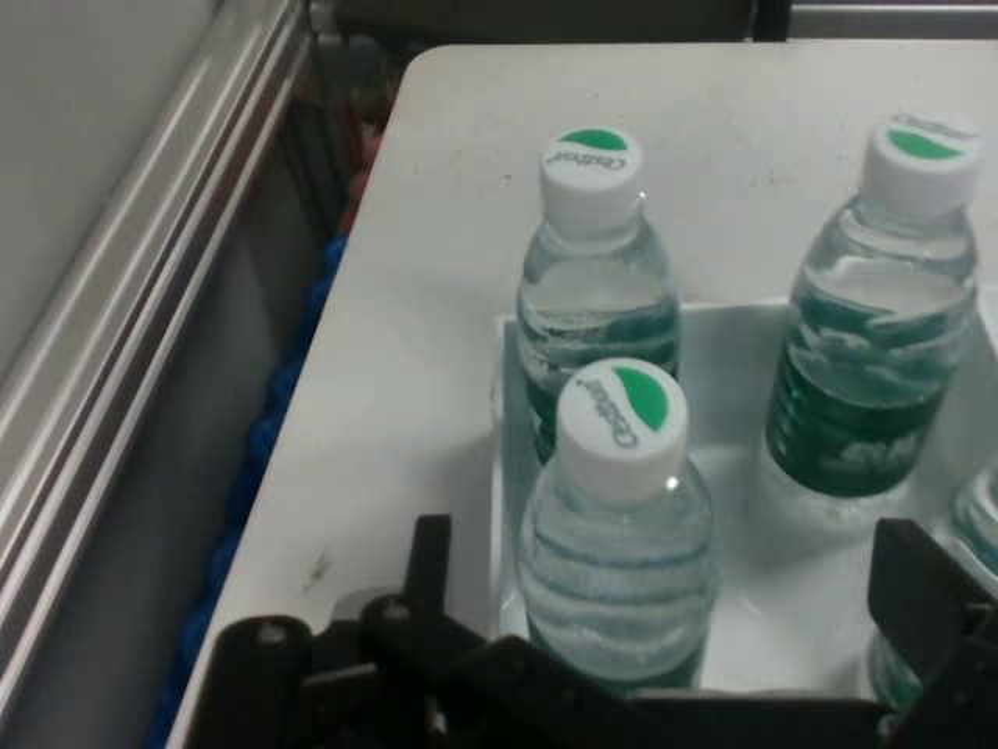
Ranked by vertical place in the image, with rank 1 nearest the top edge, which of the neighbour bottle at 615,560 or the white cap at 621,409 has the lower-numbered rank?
the white cap
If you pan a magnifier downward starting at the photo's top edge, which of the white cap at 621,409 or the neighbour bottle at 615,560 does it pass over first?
the white cap
